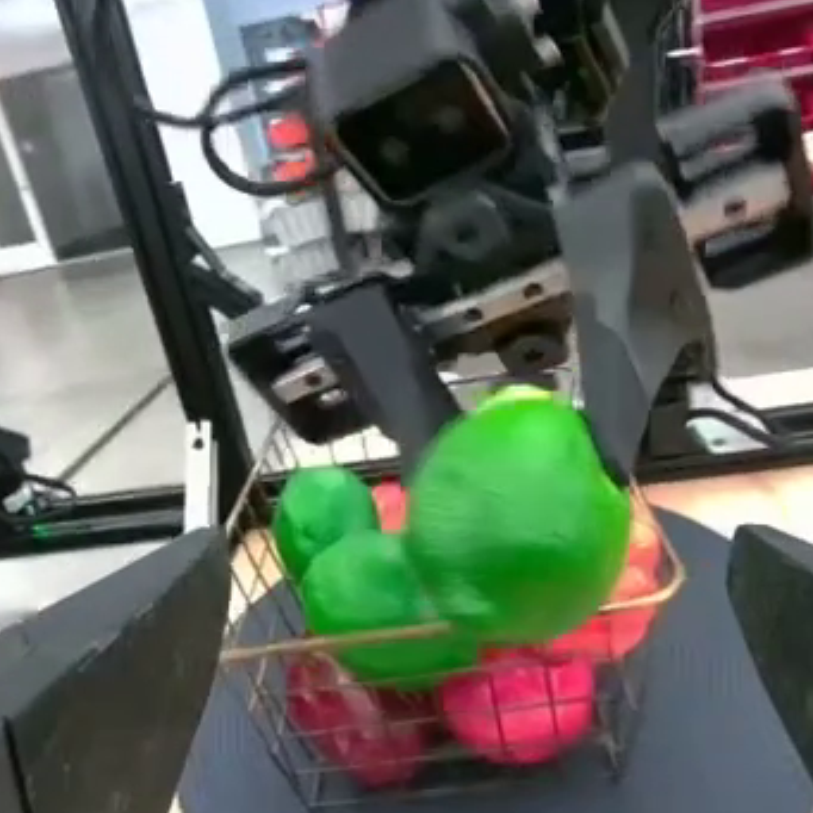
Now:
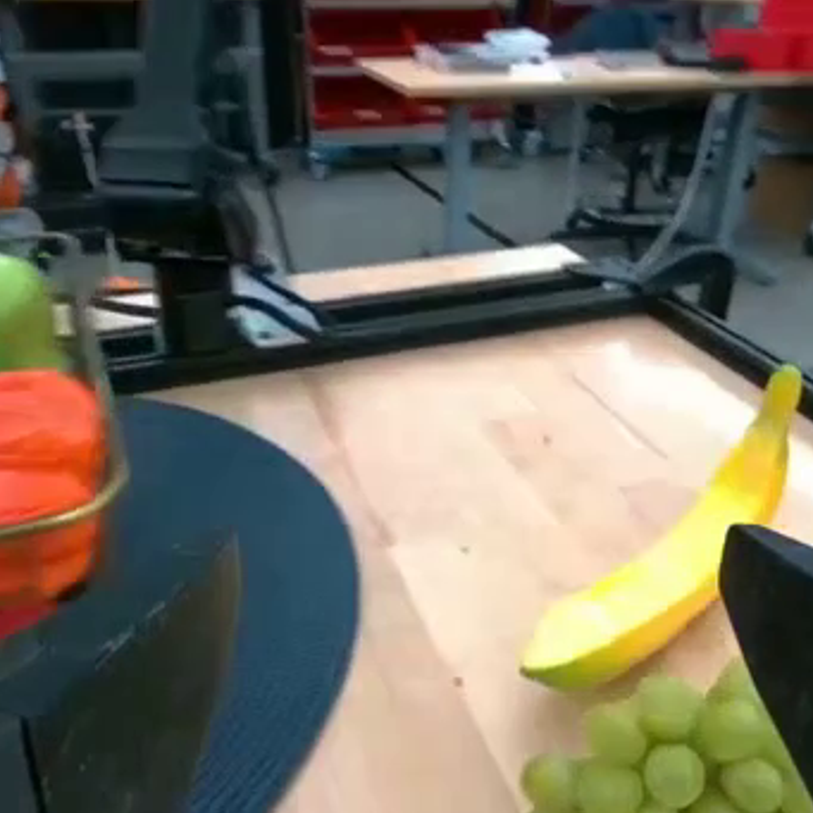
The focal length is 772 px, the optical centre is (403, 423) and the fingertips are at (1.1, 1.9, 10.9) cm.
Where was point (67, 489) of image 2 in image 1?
[638, 580]
